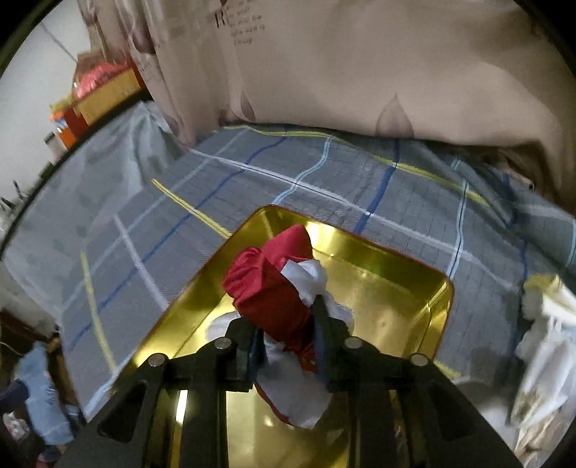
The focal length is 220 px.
Query: i need the depth for pixel (230, 103)
[millimetres] Number only.
Result: 448
Query: Which lies at a shorter distance from the camera: pixel (390, 138) or pixel (298, 250)?
Result: pixel (298, 250)
Query: How far back from the lens is pixel (360, 139) (millimetres)? Number only.
Result: 291
Query: What is the depth value of pixel (423, 218) (millimetres)? Number only.
Result: 209
Query: hey which is further back, pixel (278, 61) or pixel (242, 346)
Result: pixel (278, 61)
Query: What's the as-the-crow-flies distance from pixel (298, 250) to pixel (230, 103) (millimetres)? Number only.
Result: 478
